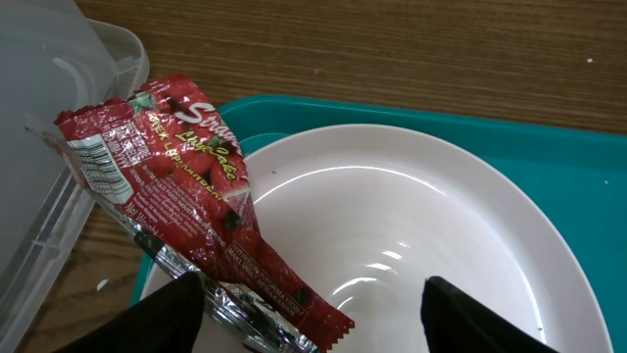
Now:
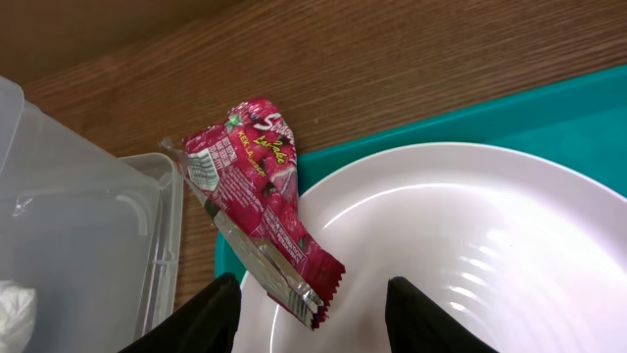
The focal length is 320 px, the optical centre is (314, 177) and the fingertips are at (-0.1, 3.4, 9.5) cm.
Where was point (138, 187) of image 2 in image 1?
[88, 59]
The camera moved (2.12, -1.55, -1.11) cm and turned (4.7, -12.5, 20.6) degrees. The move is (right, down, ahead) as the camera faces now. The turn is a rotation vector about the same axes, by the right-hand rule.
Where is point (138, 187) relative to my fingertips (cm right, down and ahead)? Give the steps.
Match in image 1: (88, 59)
Lens distortion: small
Without the rotation = (88, 59) rotated by (-4.7, 12.5, -20.6) degrees = (163, 163)
Shift in x = 163 − 138 = 25 px
Pixels from centre = 163 − 314 = -151 px
Depth = (focal length × move right − pixels from centre × move ahead) ÷ shift = (320 × 2.12 − (-151) × (-1.11)) ÷ 25 = (678.4 − 167.61) ÷ 25 = 510.79 ÷ 25 = 20.4 cm
Right of the camera = (x − centre x) × depth ÷ focal length = (138 − 314) × 20.4 ÷ 320 = -11.2 cm
Down from the camera = (y − centre y) × depth ÷ focal length = (187 − 177) × 20.4 ÷ 320 = 0.6 cm
From the fingertips = (right, down, depth) − fingertips = (-11.2, 0.6, 20.4) − (-0.1, 3.4, 9.5) = (-11.1, -2.8, 10.9) cm
Would closing now pinch that exact spot? no
